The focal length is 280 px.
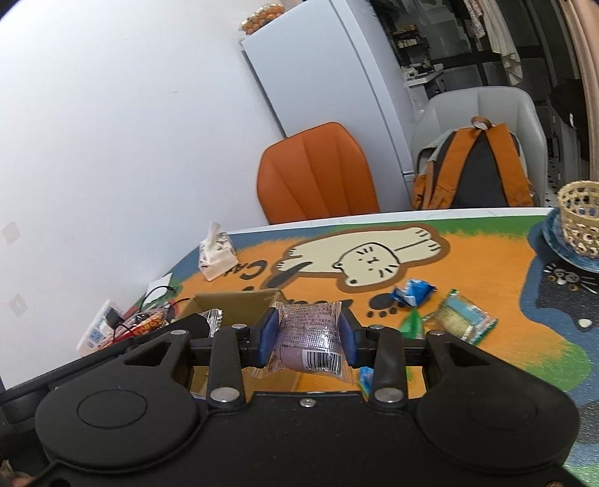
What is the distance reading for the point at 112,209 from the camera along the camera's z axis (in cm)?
70.3

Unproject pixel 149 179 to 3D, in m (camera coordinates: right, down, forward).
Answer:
(-0.519, -0.223, 0.796)

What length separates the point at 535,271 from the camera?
0.27 metres

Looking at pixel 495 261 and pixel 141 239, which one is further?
pixel 141 239

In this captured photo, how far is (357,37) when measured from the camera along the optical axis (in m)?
0.81

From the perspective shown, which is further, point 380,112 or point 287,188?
point 287,188

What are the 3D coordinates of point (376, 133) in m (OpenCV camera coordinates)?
(0.275, -0.454, 1.032)

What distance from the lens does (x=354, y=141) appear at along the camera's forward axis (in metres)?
1.00

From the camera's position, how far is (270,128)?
1203mm

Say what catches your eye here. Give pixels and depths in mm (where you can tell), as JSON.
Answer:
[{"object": "blue plate", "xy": [553, 235]}, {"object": "blue packet", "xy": [414, 292], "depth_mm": 320}, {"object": "bright cat-print cloth", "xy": [487, 262], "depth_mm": 330}, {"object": "cracker pack", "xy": [462, 318], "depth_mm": 259}, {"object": "green packet", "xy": [412, 322], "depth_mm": 265}, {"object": "clear wrapper", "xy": [309, 339]}]

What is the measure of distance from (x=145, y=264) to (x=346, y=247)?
0.65 m

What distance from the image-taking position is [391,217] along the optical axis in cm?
54.3

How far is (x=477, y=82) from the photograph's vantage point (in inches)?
85.28

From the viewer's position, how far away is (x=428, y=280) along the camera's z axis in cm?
35.7

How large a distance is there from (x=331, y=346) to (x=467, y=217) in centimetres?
42.3

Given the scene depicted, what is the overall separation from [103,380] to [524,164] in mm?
813

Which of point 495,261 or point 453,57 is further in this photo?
point 453,57

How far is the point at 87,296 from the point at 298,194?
894mm
